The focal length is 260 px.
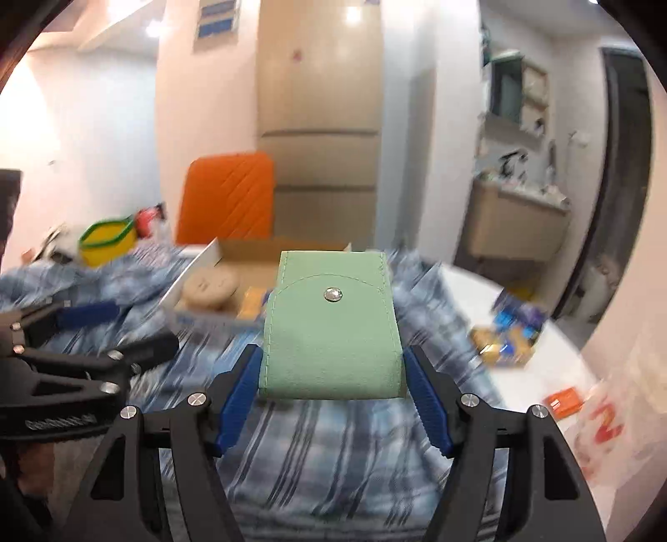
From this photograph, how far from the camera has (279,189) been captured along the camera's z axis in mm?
1037

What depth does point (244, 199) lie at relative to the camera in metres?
0.642

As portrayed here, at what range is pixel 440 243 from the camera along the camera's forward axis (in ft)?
4.093

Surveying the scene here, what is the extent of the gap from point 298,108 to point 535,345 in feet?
3.482

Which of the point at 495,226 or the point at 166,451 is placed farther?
the point at 495,226

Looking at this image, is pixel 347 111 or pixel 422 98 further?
pixel 422 98

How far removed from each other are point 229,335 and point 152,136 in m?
3.494

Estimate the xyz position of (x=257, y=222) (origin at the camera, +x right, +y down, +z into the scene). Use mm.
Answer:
(-199, -156, 641)

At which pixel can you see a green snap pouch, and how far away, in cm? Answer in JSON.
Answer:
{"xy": [332, 334], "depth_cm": 12.5}

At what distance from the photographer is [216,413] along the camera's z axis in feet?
0.221

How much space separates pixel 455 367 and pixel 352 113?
3.230 ft

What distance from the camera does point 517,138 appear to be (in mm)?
1226

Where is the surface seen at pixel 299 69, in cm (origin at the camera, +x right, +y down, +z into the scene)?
(-13.3, -84.1, 75.0)

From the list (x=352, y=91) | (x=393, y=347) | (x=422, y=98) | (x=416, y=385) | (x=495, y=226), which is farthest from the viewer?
(x=495, y=226)

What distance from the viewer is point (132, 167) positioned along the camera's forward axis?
2.166 m

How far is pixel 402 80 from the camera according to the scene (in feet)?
3.764

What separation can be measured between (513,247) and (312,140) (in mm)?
1246

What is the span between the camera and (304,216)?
110.7 cm
